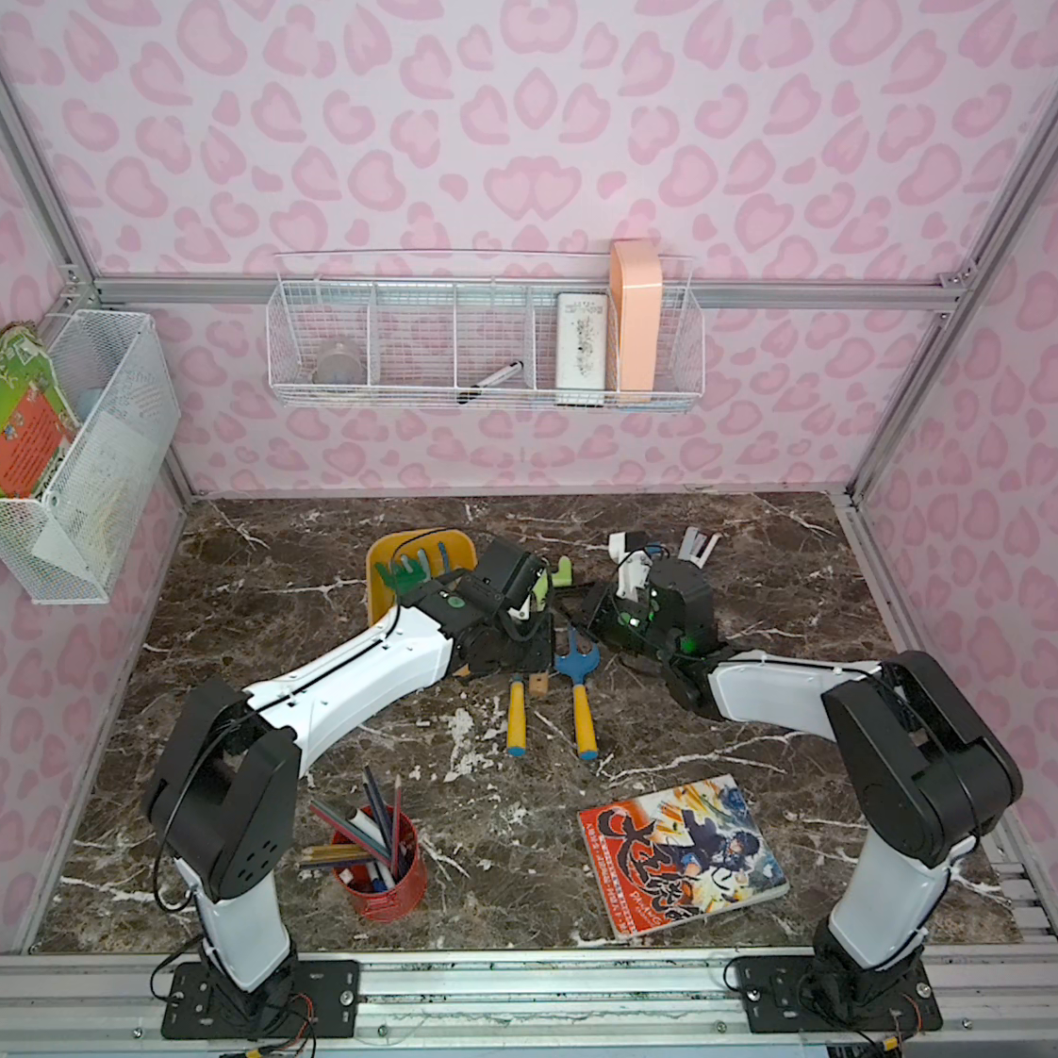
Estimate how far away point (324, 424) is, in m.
1.166
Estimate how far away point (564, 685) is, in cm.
99.3
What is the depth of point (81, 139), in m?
0.838
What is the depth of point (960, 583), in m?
1.035
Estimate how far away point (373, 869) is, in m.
0.798
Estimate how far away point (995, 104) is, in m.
0.821
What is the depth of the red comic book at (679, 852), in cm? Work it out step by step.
Edge pixels: (593, 877), (765, 827)
Real span ≈ 22.0 cm
Span in the image = √((765 − 593)² + (877 − 827)²) = 179 px
Focal length ≈ 710 px
Distance from the camera = focal length × real span / span in the image = 710 × 22.0 / 179 = 87.3 cm
